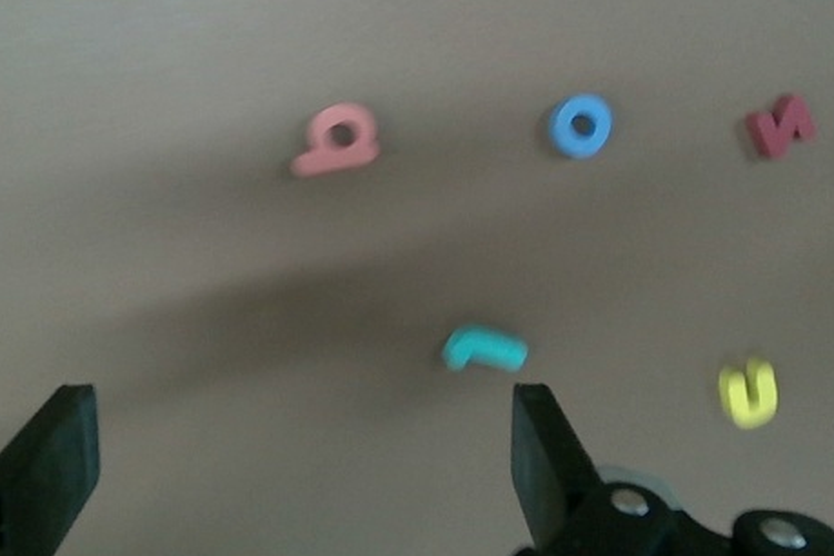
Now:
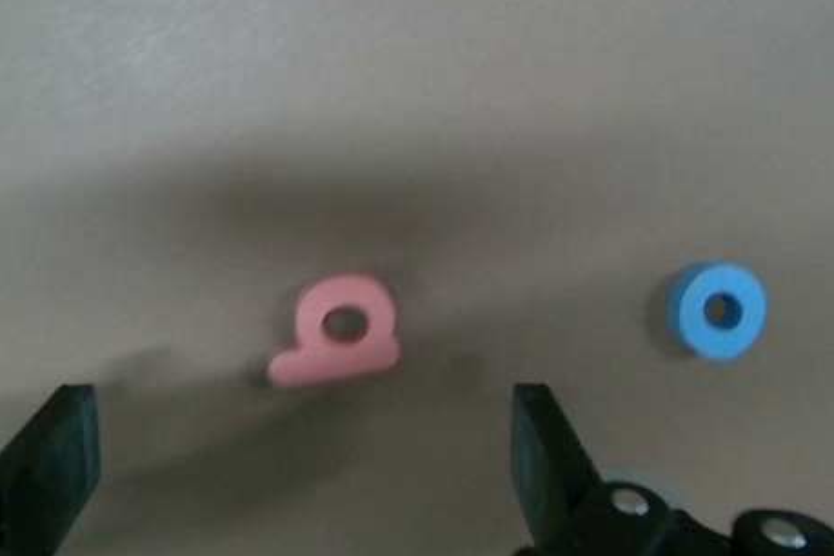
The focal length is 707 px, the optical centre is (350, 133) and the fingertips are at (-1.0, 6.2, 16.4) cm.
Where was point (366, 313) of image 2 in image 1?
[358, 127]
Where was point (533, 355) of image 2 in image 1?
[464, 157]
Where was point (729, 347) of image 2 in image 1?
[589, 150]
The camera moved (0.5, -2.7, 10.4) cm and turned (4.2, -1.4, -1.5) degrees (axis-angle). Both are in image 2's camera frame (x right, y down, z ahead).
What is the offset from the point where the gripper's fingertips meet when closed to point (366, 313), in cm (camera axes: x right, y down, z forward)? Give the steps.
Same point in image 1: (358, 127)
Lens distortion: small
With the camera's turn undone = (358, 127) rotated by (-4.2, 1.4, 1.5) degrees = (375, 179)
Shift in y = 179 - 313 = -134 px
Pixels from centre = 179 - 133 = 46 px
Depth = (focal length × move down - pixels from centre × move ahead) / shift = (707 × (-2.7) - 46 × 10.4) / (-134) = (-1908.9 - 478.4) / (-134) = -2387.3 / (-134) = 17.8 cm
Right of the camera = (x - centre x) × depth / focal length = (366 - 350) × 17.8 / 707 = 0.4 cm
Down from the camera = (y - centre y) × depth / focal length = (313 - 133) × 17.8 / 707 = 4.5 cm
From the fingertips = (right, down, depth) - fingertips = (0.4, 4.5, 17.8) - (-1.0, 6.2, 16.4) = (1.4, -1.7, 1.4) cm
Between the fingers? no
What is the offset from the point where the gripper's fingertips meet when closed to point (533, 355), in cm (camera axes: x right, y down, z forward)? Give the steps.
Same point in image 1: (464, 157)
Lens distortion: small
With the camera's turn undone = (464, 157) rotated by (-4.2, 1.4, 1.5) degrees = (481, 213)
Shift in y = 213 - 355 = -142 px
Pixels from centre = 213 - 133 = 80 px
Depth = (focal length × move down - pixels from centre × move ahead) / shift = (707 × (-2.7) - 80 × 10.4) / (-142) = (-1908.9 - 832) / (-142) = -2740.9 / (-142) = 19.3 cm
Right of the camera = (x - centre x) × depth / focal length = (533 - 350) × 19.3 / 707 = 5.0 cm
Down from the camera = (y - centre y) × depth / focal length = (355 - 133) × 19.3 / 707 = 6.1 cm
From the fingertips = (right, down, depth) - fingertips = (5.0, 6.1, 19.3) - (-1.0, 6.2, 16.4) = (6.0, -0.1, 2.9) cm
Between the fingers? no
